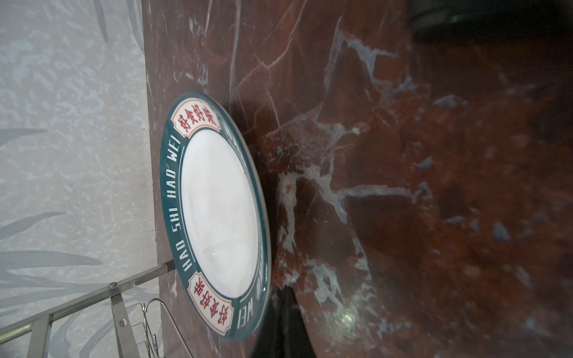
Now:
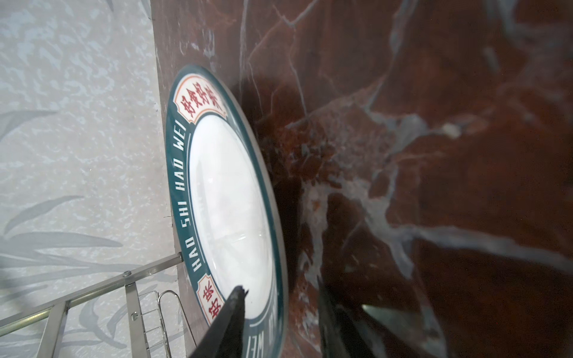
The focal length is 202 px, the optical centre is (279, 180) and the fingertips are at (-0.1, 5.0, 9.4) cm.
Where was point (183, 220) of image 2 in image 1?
[174, 225]
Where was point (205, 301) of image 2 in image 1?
[196, 295]
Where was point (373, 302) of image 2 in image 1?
[328, 247]
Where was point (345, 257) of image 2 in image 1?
[309, 221]
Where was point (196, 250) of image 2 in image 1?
[186, 251]
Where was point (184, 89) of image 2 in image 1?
[183, 109]
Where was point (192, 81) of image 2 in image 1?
[191, 103]
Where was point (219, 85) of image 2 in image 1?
[217, 105]
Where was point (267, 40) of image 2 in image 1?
[251, 76]
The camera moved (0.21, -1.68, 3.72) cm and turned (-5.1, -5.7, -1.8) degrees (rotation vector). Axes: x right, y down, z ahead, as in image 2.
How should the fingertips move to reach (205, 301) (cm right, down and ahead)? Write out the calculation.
Same point in image 1: (196, 295)
Lens distortion: small
Without the rotation = (196, 295) rotated by (5.1, 5.7, 1.8) degrees = (219, 267)
Disparity in y = 267 - 301 = -34 px
Pixels from centre = 267 - 180 = 87 px
Depth = (focal length * move down - pixels from centre * move ahead) / disparity = (202 * (-1.68) - 87 * 3.72) / (-34) = (-339.36 - 323.64) / (-34) = -663 / (-34) = 19.5 cm
Right of the camera ~ -7.1 cm
Down from the camera ~ 10.9 cm
Offset = (right, down, depth) - fingertips = (-7.1, 10.9, 19.5) - (-0.1, 5.0, 9.4) = (-7.0, 5.9, 10.1) cm
Between the fingers? no
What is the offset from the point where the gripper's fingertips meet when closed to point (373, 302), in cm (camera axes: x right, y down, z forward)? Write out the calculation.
Same point in image 1: (328, 247)
Lens distortion: small
Without the rotation = (328, 247) rotated by (5.1, 5.7, 1.8) degrees = (346, 231)
Disparity in y = 231 - 302 = -71 px
Pixels from centre = 231 - 180 = 51 px
Depth = (focal length * move down - pixels from centre * move ahead) / disparity = (202 * (-1.68) - 51 * 3.72) / (-71) = (-339.36 - 189.72) / (-71) = -529.08 / (-71) = 7.5 cm
Right of the camera ~ 3.5 cm
Down from the camera ~ 4.2 cm
Offset = (right, down, depth) - fingertips = (3.5, 4.2, 7.5) - (-0.1, 5.0, 9.4) = (3.6, -0.8, -1.9) cm
Between the fingers? maybe
